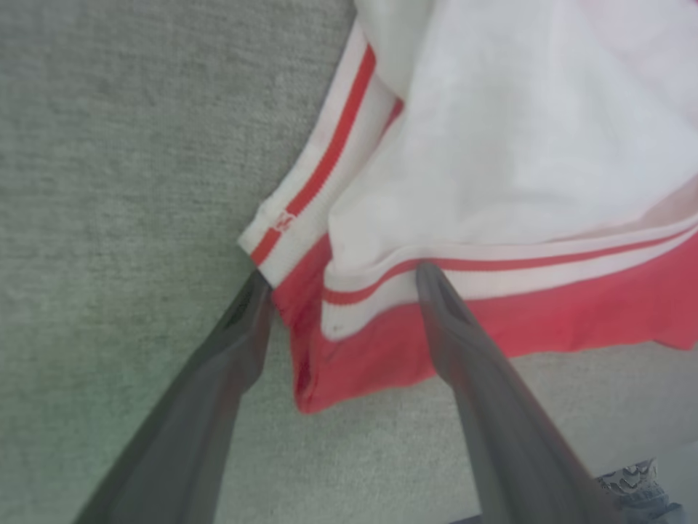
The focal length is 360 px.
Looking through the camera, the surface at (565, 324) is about 13.3 centimetres away.
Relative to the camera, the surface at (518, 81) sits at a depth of 8.6 centimetres.
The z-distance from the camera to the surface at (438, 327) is 8.2 centimetres.
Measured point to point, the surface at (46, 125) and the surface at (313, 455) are 11.3 centimetres apart.
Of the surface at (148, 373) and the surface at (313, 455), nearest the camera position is the surface at (148, 373).
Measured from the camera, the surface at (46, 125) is 7.3 centimetres away.
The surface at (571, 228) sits 11.3 centimetres from the camera.
